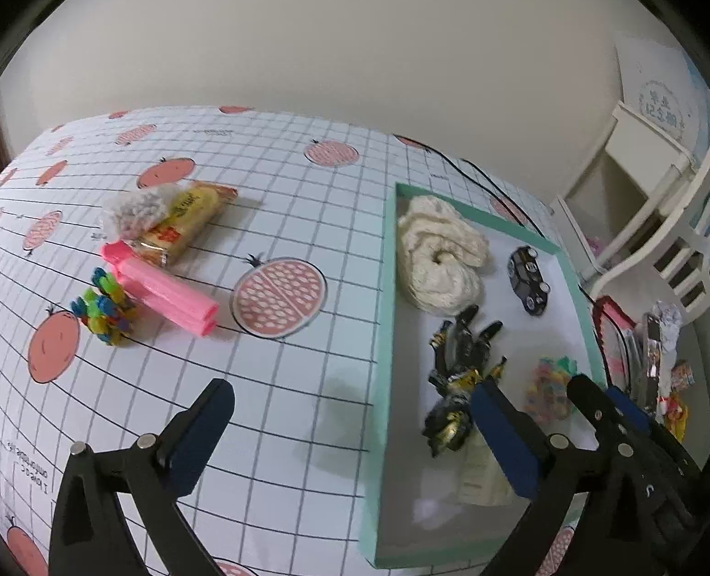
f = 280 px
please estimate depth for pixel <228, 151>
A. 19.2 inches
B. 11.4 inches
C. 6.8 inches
B
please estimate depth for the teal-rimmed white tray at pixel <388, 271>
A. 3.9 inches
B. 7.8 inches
B
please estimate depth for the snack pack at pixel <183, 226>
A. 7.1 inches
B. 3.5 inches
A
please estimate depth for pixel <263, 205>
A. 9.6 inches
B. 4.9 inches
A
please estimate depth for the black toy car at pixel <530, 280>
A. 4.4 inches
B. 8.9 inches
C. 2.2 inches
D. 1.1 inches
B
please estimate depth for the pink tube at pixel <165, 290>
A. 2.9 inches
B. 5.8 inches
B
